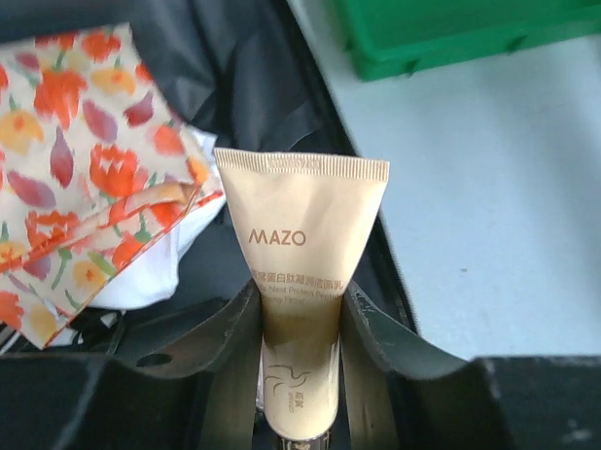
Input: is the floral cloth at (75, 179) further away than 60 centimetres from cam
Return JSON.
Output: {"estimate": false}
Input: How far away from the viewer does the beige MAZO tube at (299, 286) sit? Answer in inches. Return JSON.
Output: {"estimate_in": 5.0}
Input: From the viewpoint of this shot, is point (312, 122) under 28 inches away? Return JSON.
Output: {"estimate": true}
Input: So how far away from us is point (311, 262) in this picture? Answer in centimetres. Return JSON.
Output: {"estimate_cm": 12.5}
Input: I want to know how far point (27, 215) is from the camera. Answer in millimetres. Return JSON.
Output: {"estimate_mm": 254}
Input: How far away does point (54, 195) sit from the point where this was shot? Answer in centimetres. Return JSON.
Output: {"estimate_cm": 25.6}
